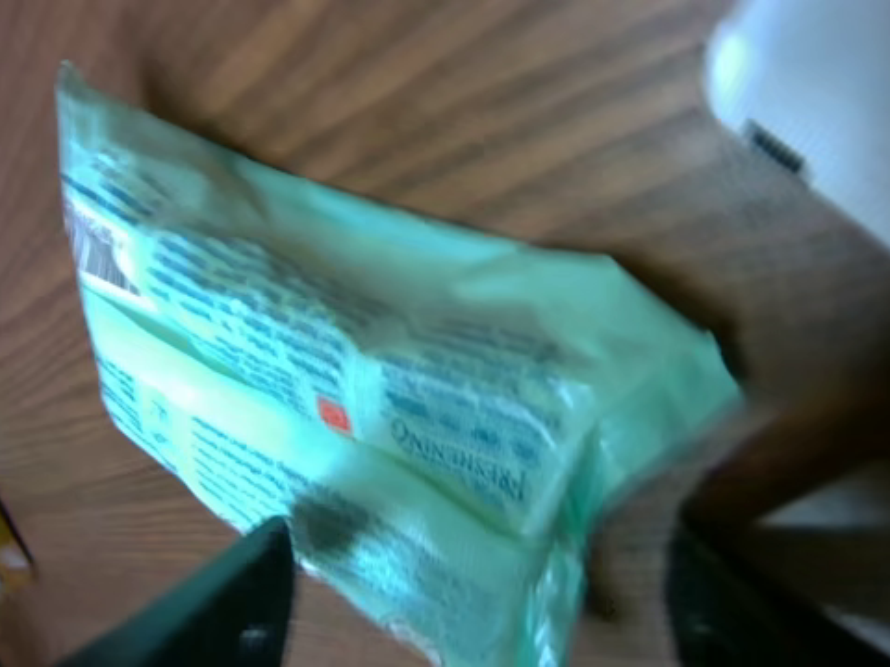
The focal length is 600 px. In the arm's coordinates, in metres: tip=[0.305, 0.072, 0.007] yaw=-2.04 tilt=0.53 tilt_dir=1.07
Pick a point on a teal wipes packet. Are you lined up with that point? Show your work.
Teal wipes packet: at (403, 380)
Spot straight below the gripper: (477, 551)
Offset right in the picture: about -0.011 m
Offset up in the picture: about 0.028 m
Picture right, in the arm's axes = (cos(yaw), sin(yaw)) = (cos(-2.04), sin(-2.04)) = (-0.452, -0.892)
Picture up, in the arm's axes = (-sin(yaw), cos(yaw)) = (0.892, -0.452)
Move = offset right * picture right + offset up * picture up = -0.011 * (-0.452, -0.892) + 0.028 * (0.892, -0.452) = (0.030, -0.003) m
New position = tip + move = (0.305, 0.072) + (0.030, -0.003) = (0.335, 0.069) m
Distance to move = sqrt(0.030^2 + (-0.003)^2) = 0.030 m
Lined up (within 0.02 m)? 0.030 >= 0.02, so no
